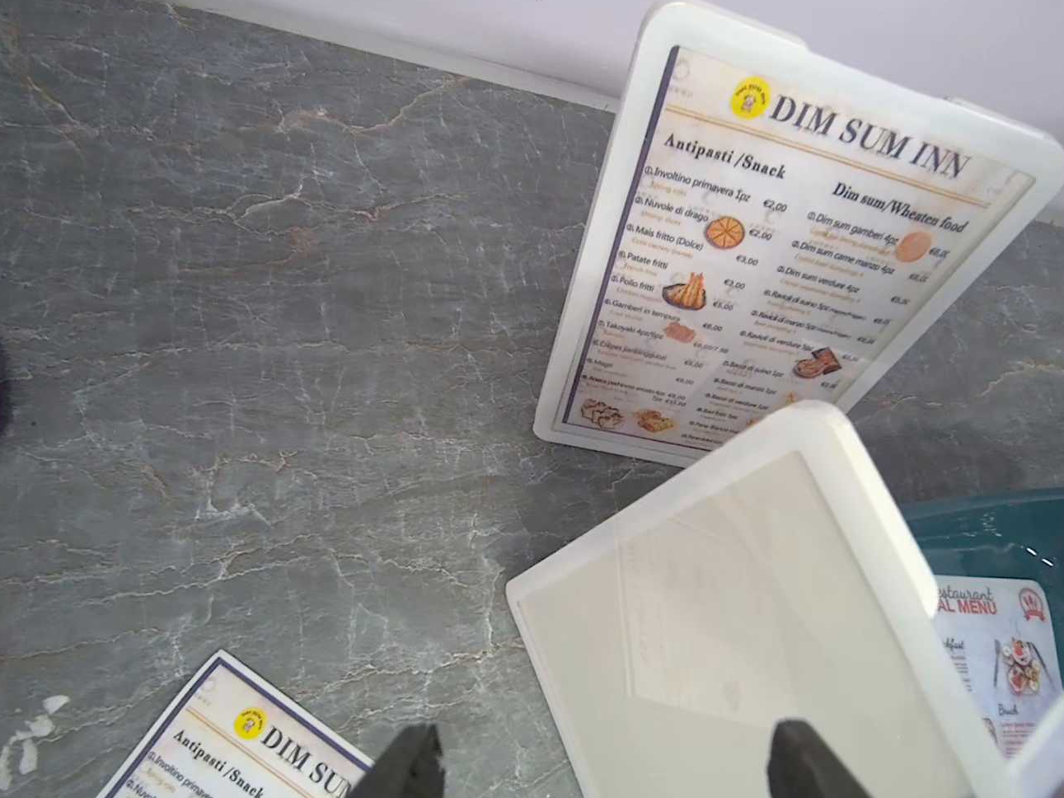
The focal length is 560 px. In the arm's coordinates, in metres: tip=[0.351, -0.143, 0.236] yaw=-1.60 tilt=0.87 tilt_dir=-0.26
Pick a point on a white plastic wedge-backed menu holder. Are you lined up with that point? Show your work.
White plastic wedge-backed menu holder: pixel (810, 200)
Where the gripper would land if lowered vertically: (482, 702)
Gap right in the picture ≈ 0.100 m
Gap up in the picture ≈ 0.176 m
Picture right, in the arm's axes = (cos(yaw), sin(yaw)) = (cos(-1.60), sin(-1.60)) = (-0.029, -1.000)
Picture up, in the arm's axes = (-sin(yaw), cos(yaw)) = (1.000, -0.029)
Move = gap right * picture right + gap up * picture up = 0.100 * (-0.029, -1.000) + 0.176 * (1.000, -0.029) = (0.173, -0.105) m
Goal = tip + move = (0.351, -0.143) + (0.173, -0.105) = (0.524, -0.248) m
Distance to move = sqrt(0.173^2 + (-0.105)^2) = 0.202 m
Lined up (within 0.02 m)? 0.202 >= 0.02, so no
